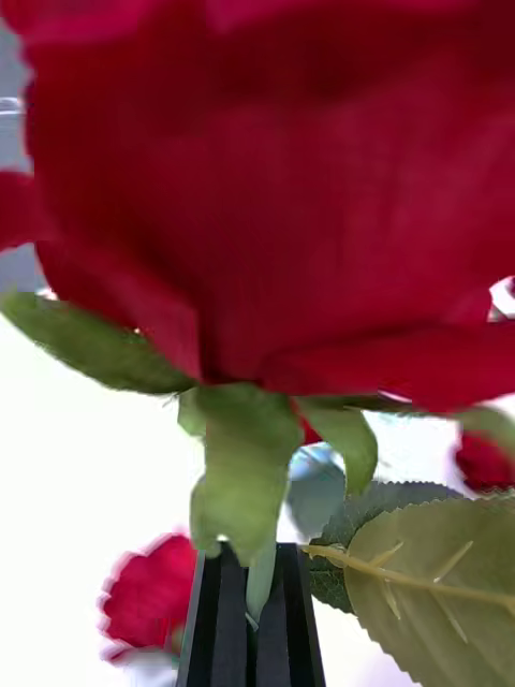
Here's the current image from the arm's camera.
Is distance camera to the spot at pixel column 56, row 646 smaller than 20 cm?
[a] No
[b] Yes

a

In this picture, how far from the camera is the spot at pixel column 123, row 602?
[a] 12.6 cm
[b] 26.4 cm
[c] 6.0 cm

b

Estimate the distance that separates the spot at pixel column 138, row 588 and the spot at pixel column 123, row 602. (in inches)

0.5 in

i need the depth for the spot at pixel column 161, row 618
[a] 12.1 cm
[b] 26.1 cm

b

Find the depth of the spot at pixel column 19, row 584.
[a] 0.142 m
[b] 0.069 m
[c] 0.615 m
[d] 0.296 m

d

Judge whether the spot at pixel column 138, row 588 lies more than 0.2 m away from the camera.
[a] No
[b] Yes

b

